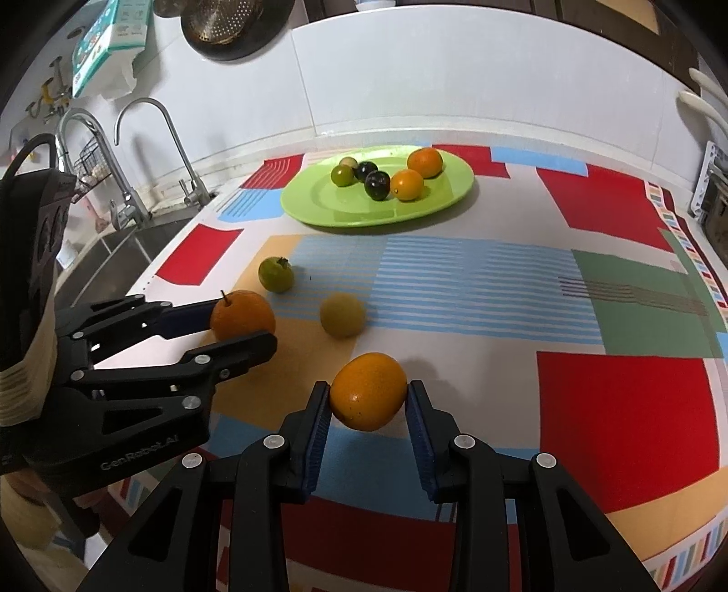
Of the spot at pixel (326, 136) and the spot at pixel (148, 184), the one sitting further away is the spot at pixel (148, 184).
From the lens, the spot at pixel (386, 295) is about 0.193 m away.
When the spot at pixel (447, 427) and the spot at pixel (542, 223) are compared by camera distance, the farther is the spot at pixel (542, 223).
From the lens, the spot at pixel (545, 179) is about 0.282 m away.
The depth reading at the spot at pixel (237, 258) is 0.258 m.
